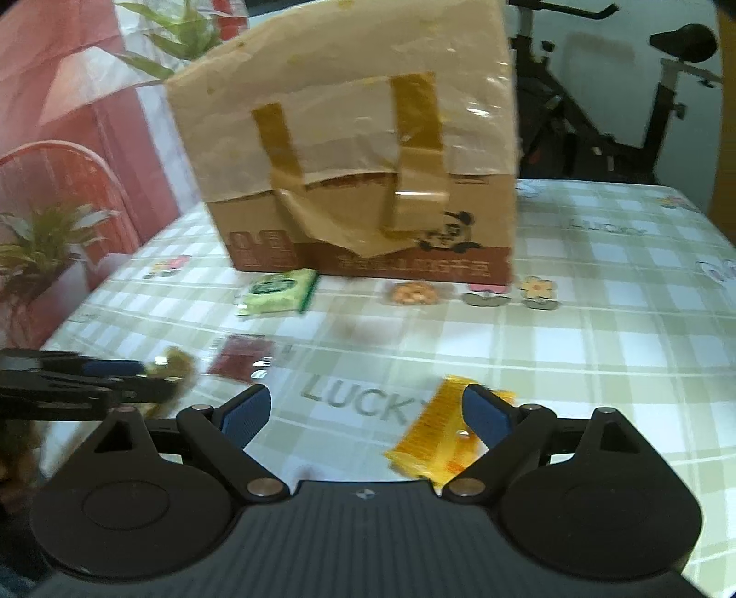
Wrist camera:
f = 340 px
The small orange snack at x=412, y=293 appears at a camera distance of 26.7 cm.
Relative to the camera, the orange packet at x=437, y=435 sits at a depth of 16.5 cm.
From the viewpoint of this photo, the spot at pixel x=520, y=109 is 104.8 cm away.
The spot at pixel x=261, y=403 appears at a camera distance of 11.3 cm.
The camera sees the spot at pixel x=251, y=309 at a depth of 28.6 cm.
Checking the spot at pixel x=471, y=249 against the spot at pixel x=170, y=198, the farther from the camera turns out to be the spot at pixel x=170, y=198.
